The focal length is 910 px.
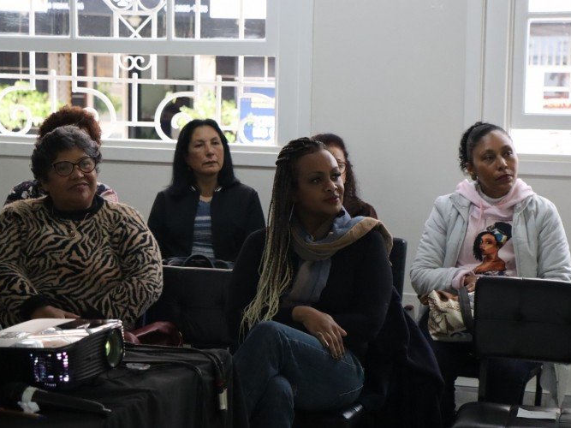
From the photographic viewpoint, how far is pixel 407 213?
4261 mm

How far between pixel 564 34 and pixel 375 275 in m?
2.03

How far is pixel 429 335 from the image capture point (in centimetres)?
348

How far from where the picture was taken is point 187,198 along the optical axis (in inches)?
159

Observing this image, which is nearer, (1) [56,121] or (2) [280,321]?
(2) [280,321]

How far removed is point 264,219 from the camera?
4.23m

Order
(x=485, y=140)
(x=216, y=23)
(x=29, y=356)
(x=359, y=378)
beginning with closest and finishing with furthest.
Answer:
(x=29, y=356) < (x=359, y=378) < (x=485, y=140) < (x=216, y=23)

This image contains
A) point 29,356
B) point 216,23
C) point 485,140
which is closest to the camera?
point 29,356

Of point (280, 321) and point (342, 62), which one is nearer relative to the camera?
point (280, 321)

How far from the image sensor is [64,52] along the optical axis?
15.2 ft

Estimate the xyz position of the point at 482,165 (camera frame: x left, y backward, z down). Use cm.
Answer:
(-81, -375, -20)

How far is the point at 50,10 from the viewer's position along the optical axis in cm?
467

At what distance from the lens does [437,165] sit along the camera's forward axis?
421 cm

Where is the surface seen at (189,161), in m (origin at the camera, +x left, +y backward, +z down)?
(0.43, -4.09, -0.24)

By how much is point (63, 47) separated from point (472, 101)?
6.81ft

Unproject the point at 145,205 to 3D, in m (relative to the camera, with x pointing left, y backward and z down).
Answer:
(0.71, -4.55, -0.04)

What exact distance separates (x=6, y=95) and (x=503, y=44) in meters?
2.65

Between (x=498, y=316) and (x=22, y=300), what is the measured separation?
4.92 ft

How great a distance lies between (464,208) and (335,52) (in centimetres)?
102

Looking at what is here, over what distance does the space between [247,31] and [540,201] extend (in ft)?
5.52

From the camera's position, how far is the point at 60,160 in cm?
291

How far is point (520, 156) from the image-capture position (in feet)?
13.7

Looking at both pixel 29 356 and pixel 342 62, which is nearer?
pixel 29 356
